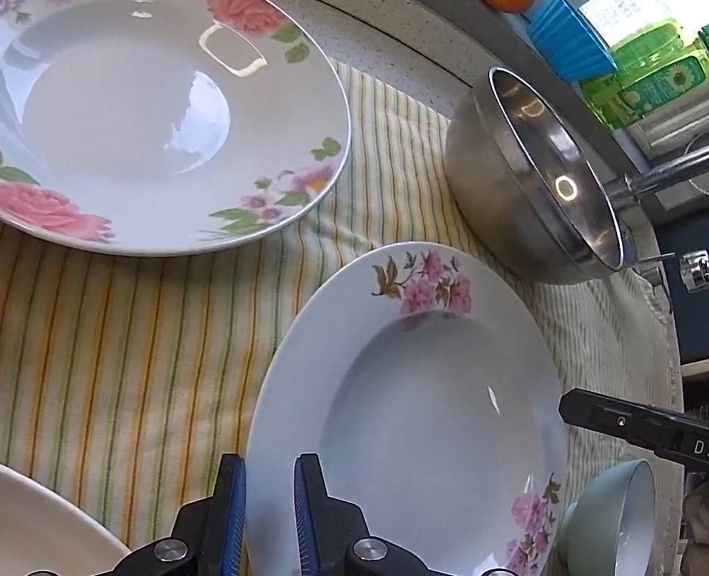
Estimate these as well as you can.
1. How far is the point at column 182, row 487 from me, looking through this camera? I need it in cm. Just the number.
12.9
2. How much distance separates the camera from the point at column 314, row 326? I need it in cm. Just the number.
14.7
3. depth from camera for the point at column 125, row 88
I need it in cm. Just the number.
15.9
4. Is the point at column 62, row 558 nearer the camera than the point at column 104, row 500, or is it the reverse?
point at column 62, row 558
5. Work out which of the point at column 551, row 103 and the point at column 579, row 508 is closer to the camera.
point at column 579, row 508
